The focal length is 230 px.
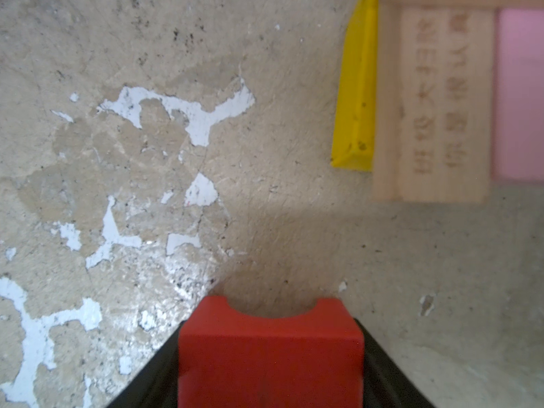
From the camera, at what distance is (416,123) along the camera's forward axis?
0.059m

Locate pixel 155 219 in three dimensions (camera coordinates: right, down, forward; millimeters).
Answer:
(-53, 6, 103)

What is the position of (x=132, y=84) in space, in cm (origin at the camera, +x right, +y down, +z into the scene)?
(-6.3, -5.1, 10.3)

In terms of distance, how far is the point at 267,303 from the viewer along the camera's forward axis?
0.104 m

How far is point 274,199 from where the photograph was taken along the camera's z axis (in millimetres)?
103

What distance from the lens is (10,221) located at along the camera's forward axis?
4.07 inches

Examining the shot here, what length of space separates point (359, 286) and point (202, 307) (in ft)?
0.224

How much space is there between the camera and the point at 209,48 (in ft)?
0.336

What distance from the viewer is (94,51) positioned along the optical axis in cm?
10.3

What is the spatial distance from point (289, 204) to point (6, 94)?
0.453ft

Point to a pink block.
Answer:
(542, 92)

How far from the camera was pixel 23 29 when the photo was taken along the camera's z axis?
0.336 feet

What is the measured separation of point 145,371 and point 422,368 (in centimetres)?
11.3

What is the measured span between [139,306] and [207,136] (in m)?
0.079

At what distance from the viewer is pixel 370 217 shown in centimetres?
10.3

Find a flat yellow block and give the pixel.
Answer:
(357,105)

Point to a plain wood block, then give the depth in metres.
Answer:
(437, 105), 0.059 metres
